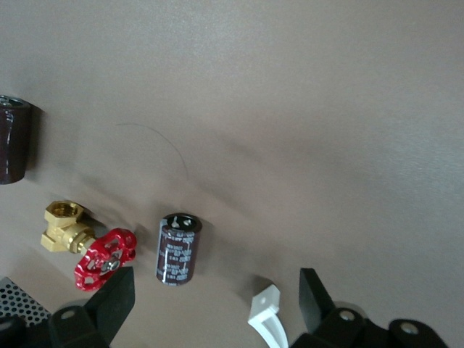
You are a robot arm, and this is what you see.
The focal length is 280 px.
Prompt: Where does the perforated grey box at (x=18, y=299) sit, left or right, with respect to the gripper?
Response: left

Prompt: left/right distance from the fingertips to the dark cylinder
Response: 6.0 inches to the left

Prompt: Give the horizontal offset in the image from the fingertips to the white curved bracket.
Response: 1.3 inches to the right

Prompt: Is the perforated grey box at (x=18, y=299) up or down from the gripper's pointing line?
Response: down

